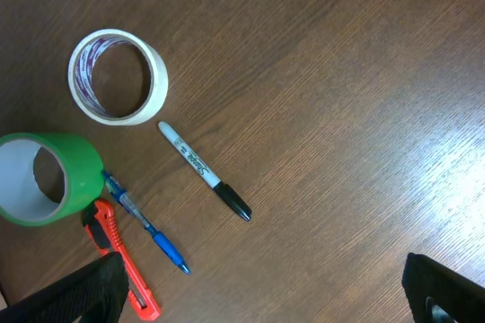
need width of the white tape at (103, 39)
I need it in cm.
I'd say 9.3cm.
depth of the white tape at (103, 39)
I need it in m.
About 0.283m.
